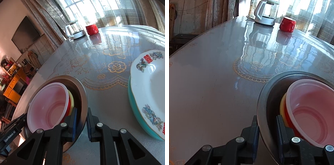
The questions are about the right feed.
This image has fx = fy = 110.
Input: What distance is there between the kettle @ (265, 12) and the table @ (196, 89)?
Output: approx. 0.624m
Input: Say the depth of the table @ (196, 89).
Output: approx. 0.187m
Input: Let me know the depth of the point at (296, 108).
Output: approx. 0.156m
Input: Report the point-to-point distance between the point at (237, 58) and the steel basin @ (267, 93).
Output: approx. 0.177m
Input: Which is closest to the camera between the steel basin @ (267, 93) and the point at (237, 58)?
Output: the steel basin @ (267, 93)
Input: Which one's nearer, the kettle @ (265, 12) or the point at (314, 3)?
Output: the kettle @ (265, 12)
